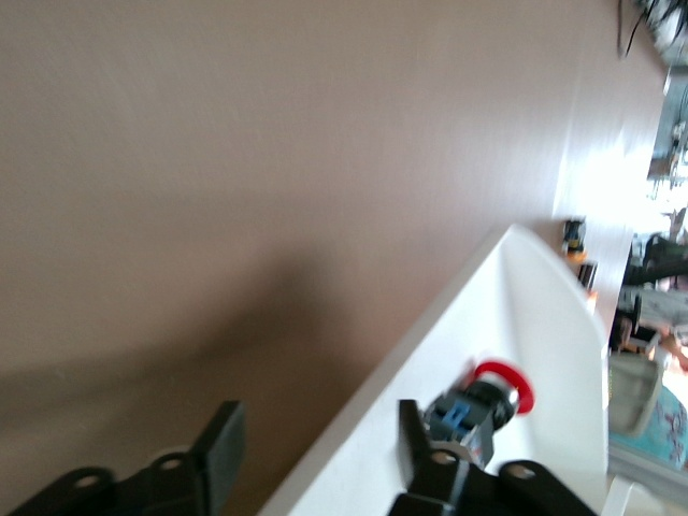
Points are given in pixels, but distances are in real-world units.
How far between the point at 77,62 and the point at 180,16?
0.06m

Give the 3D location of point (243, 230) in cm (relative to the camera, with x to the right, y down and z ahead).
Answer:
(-7.1, -2.2, 28.4)

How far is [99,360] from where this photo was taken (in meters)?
0.23

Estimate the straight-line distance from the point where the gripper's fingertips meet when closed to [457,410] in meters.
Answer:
0.10

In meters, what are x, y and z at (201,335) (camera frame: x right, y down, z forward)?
(-0.097, 0.049, 0.277)

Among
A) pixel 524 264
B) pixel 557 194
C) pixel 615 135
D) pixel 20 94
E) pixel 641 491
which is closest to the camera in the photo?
pixel 20 94

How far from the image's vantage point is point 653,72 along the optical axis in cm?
103.2

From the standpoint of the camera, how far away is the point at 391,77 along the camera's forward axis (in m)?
0.36

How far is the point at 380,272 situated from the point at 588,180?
64.8 centimetres

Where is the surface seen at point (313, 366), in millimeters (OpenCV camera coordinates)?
(-29, 89, 359)

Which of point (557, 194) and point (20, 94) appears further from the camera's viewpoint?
point (557, 194)

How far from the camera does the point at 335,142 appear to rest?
327 mm

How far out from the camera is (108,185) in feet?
0.72

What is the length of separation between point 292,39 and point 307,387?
0.27 m

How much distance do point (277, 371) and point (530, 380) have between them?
200mm

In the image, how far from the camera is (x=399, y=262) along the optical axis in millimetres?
419

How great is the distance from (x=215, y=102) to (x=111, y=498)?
216 millimetres

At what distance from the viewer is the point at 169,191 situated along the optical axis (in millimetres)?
243

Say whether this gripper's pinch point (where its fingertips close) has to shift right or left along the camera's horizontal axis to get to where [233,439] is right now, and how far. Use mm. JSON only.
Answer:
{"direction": "left", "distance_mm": 30}

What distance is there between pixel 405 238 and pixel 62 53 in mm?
304

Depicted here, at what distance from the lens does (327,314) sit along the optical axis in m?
0.36

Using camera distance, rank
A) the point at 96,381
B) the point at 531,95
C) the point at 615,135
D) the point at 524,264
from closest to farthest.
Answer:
1. the point at 96,381
2. the point at 524,264
3. the point at 531,95
4. the point at 615,135

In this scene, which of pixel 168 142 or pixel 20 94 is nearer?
pixel 20 94

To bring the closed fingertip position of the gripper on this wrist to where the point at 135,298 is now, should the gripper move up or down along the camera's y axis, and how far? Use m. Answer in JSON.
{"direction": "up", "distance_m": 0.041}

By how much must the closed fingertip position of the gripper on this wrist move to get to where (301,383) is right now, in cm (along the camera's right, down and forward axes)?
(-2.9, 4.0, 18.9)

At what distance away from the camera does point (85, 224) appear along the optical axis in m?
0.21
